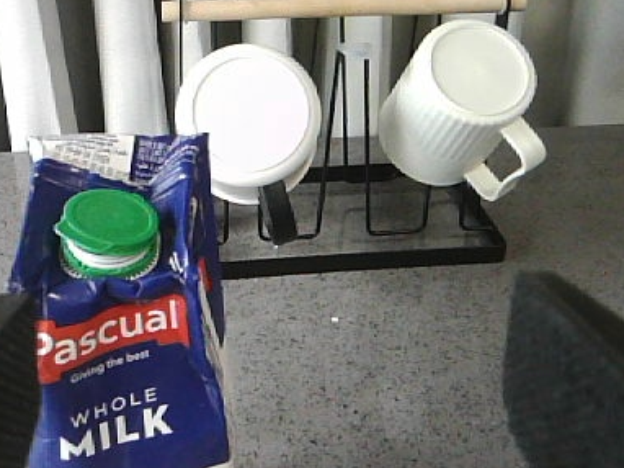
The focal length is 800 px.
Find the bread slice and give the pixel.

can't see any bread slice

